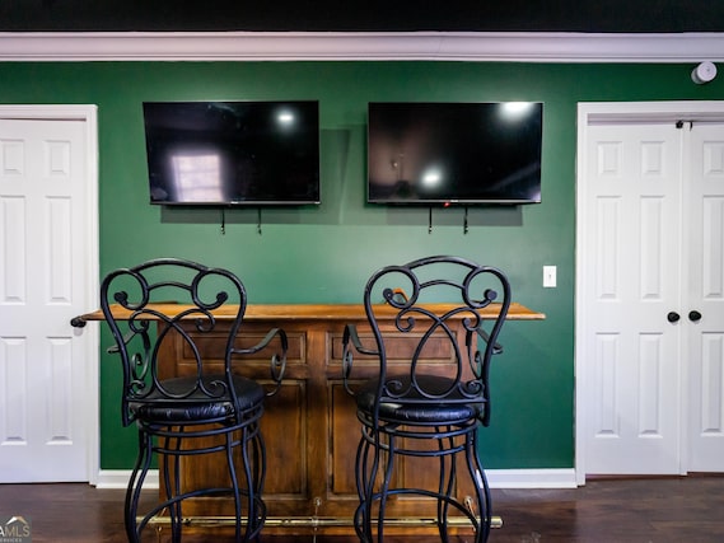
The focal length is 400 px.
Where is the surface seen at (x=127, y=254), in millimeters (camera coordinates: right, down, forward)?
(-1379, -98, 2367)

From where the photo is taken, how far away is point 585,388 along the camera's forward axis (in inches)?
96.4

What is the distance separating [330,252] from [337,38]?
4.00 feet

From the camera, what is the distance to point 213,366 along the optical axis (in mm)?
1864

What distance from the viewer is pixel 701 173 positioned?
2477 millimetres

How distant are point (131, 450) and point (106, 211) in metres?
1.41

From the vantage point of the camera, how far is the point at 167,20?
2.18 m

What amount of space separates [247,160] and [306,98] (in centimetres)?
53

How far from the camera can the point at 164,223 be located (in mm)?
2370

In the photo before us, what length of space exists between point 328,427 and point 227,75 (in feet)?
6.69

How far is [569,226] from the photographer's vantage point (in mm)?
2422

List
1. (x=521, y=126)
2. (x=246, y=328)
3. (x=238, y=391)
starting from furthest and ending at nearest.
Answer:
(x=521, y=126) > (x=246, y=328) > (x=238, y=391)

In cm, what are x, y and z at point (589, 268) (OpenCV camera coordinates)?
(139, -2, 249)

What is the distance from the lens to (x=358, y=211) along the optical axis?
2.40m

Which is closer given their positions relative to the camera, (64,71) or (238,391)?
(238,391)

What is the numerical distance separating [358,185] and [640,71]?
180cm

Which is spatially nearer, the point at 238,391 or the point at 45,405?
the point at 238,391

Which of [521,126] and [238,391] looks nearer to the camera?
[238,391]

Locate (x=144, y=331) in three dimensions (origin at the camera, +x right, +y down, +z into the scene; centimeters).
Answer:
(-86, 23, 158)

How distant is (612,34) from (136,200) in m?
2.92

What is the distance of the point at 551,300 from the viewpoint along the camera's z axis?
7.98ft

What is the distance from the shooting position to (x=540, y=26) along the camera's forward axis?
2.26m

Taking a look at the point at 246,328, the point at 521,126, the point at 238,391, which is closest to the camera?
the point at 238,391
